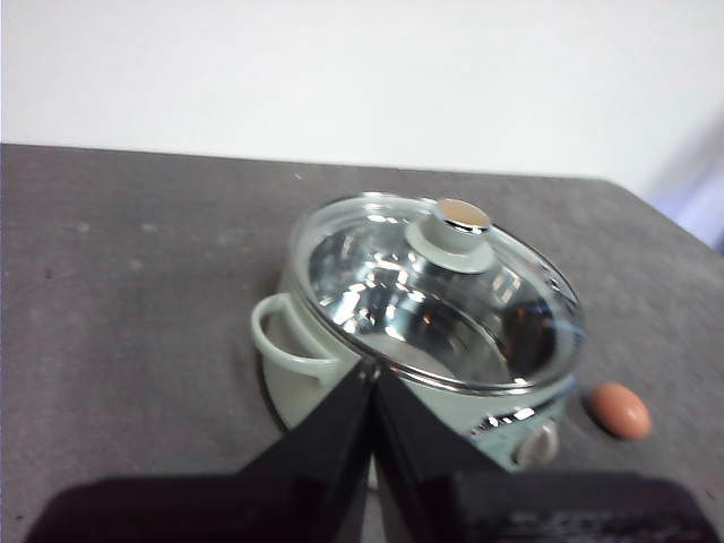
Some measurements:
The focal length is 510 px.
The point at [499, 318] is 2.9 inches above the table.
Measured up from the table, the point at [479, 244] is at 7.1 inches.
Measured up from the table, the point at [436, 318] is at 1.7 inches.
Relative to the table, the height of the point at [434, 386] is 5.3 inches.
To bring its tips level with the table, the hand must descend 10.2 inches.
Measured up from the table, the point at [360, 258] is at 3.7 inches.
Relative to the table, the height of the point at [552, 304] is 4.9 inches.
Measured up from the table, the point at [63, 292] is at 0.0 inches.
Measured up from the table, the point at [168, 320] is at 0.0 inches.
